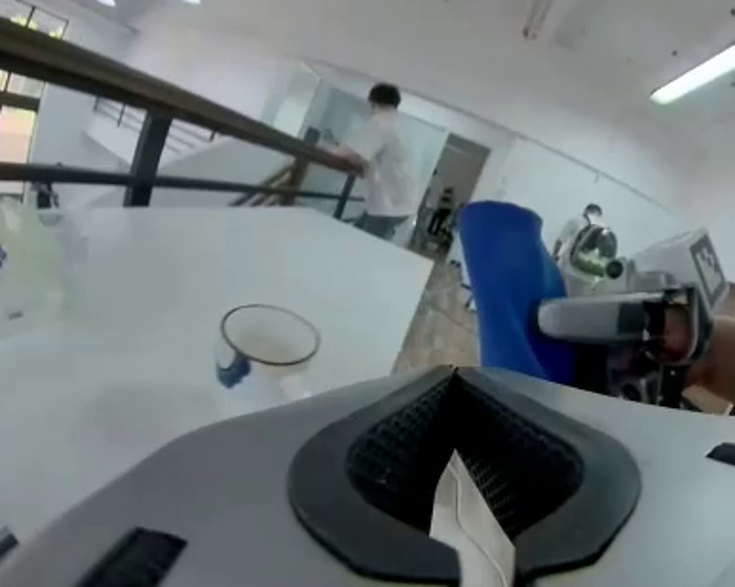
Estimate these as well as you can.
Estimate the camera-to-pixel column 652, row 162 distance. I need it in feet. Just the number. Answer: 7.6
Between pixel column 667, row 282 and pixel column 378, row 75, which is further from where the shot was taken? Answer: pixel column 378, row 75
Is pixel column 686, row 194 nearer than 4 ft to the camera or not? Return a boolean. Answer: False
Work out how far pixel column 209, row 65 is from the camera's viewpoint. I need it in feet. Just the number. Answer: 12.0
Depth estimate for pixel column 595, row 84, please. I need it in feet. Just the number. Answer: 7.4
